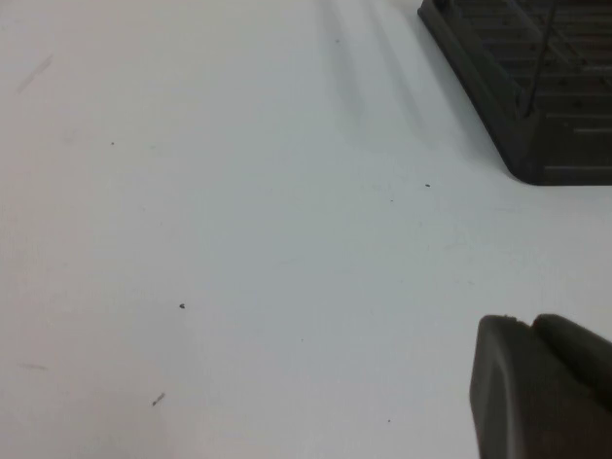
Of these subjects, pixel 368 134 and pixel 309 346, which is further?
pixel 368 134

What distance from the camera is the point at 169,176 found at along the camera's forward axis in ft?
1.321

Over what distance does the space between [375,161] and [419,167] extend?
31 millimetres

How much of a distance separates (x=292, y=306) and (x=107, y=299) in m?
0.099

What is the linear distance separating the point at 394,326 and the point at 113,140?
262mm

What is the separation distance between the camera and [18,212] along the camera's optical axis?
37.5cm

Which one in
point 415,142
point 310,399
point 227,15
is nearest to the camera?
point 310,399

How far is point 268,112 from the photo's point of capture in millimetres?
469

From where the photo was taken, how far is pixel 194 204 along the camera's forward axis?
1.240ft

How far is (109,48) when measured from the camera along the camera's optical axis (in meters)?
0.563

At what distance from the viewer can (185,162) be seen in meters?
0.415

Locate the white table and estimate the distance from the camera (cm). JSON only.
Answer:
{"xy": [234, 237], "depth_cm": 35.2}

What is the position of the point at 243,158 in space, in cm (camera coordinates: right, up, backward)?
(-4.4, 5.1, -42.0)

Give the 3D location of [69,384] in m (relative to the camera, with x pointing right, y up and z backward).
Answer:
(-0.109, -0.072, -0.272)

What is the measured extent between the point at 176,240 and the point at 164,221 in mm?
21

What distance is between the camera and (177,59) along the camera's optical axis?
544 mm

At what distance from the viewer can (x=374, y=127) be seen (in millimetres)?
451

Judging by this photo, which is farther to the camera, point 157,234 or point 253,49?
point 253,49
